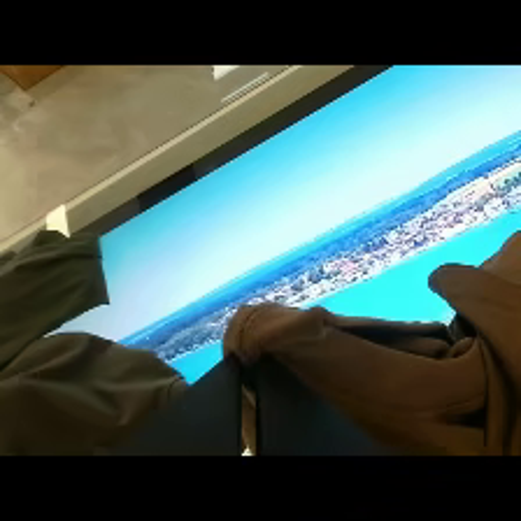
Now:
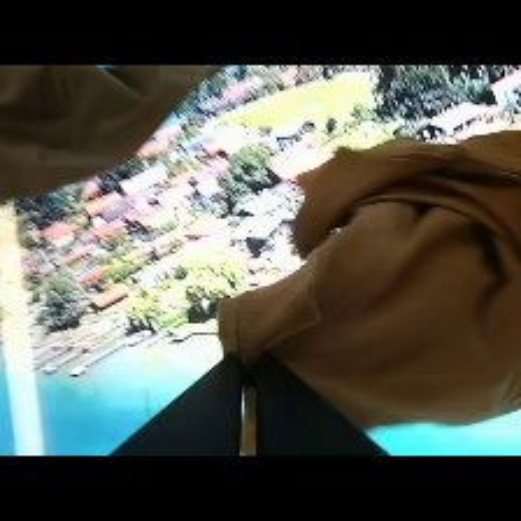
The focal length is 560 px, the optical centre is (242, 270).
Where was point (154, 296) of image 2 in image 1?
out of view
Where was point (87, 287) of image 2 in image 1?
out of view
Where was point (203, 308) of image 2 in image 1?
out of view
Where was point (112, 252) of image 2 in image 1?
out of view
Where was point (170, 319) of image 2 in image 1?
out of view
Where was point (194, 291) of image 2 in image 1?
out of view
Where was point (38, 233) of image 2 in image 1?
out of view
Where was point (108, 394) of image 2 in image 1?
out of view
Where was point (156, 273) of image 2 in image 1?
out of view
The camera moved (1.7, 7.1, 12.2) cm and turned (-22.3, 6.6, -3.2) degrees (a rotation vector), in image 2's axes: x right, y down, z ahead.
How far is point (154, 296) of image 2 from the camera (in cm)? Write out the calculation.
Same point in image 1: out of view, so can't triangulate
Estimated depth: about 50.0 cm
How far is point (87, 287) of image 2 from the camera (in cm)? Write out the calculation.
Same point in image 1: out of view, so can't triangulate
Estimated depth: about 53.1 cm
